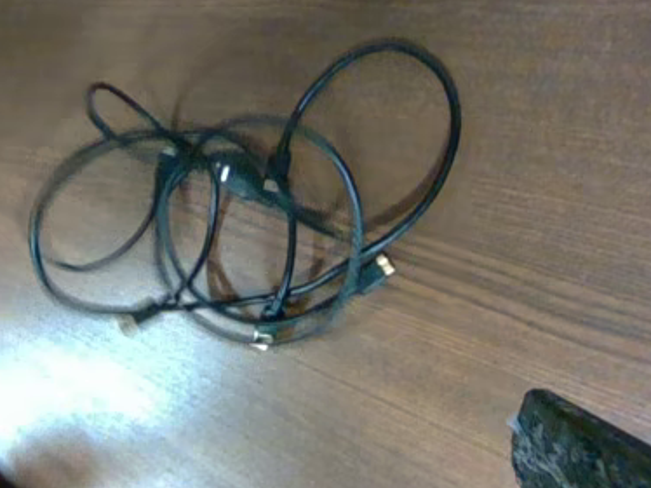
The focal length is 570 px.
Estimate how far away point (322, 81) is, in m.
0.39
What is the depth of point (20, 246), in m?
0.59
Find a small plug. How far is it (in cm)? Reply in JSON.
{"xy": [378, 269], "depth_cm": 35.2}
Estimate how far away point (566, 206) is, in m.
0.29
